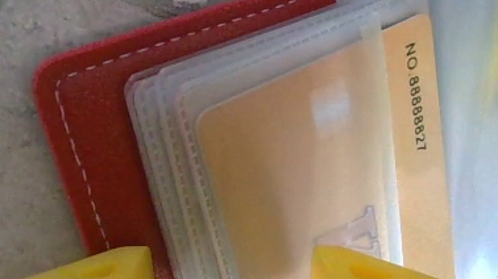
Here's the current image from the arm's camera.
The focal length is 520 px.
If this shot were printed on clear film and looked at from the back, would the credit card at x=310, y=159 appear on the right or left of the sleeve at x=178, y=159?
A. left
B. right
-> A.
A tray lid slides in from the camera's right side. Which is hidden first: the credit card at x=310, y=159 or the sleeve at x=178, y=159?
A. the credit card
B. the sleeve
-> A.
